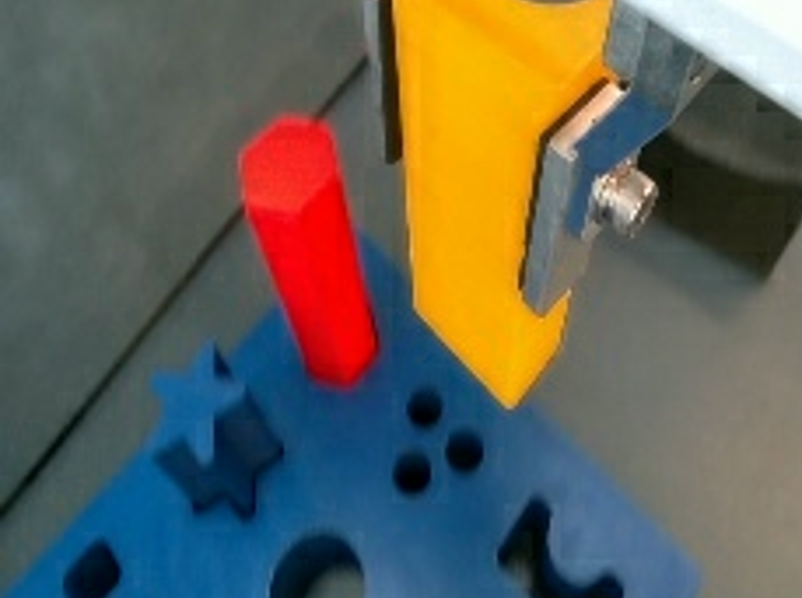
Question: Could a parallel gripper set to 3 in close around the block located at (295,197)?
Answer: yes

Question: From where this photo was taken, how far away is the block located at (295,197)? In inches, please. Round it. Answer in a sentence.
Answer: The block located at (295,197) lies at roughly 8 in from the camera.

